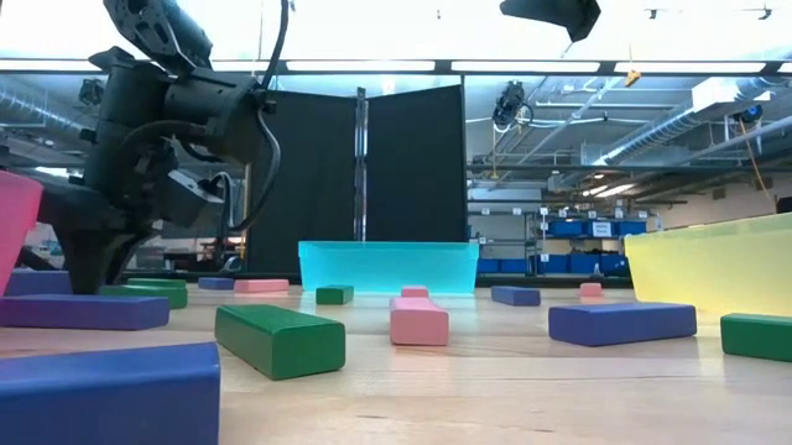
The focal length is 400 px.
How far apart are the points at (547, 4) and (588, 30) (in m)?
0.061
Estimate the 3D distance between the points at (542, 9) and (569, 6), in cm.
2.6
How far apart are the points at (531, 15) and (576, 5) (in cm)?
4.1
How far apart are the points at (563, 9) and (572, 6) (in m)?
0.009
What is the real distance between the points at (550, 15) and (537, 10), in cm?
1.3
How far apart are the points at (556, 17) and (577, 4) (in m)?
0.021
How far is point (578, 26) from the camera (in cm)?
39.3
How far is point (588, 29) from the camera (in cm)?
40.0
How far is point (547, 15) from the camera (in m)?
0.374
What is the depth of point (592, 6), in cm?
39.0
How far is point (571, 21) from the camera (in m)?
0.382
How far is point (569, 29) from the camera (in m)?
0.393
